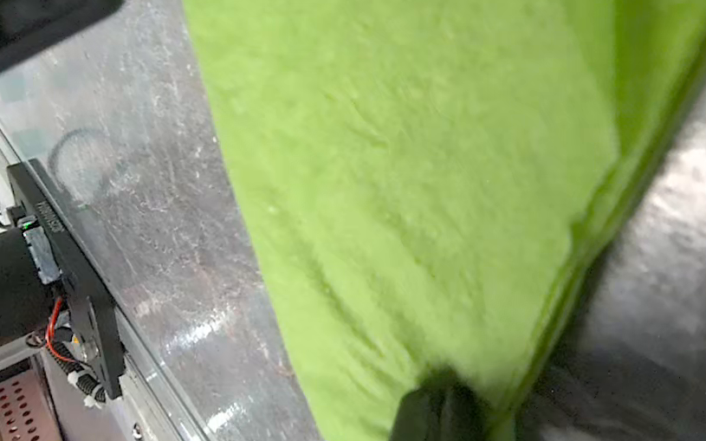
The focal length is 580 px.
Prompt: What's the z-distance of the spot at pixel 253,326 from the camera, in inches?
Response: 7.0

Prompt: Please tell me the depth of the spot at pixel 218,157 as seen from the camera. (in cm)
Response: 15.7

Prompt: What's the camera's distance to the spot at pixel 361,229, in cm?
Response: 9.8

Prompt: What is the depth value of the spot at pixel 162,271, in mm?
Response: 241

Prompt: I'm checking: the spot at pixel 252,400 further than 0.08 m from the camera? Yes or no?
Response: yes

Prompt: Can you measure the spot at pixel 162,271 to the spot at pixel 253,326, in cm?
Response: 7.8

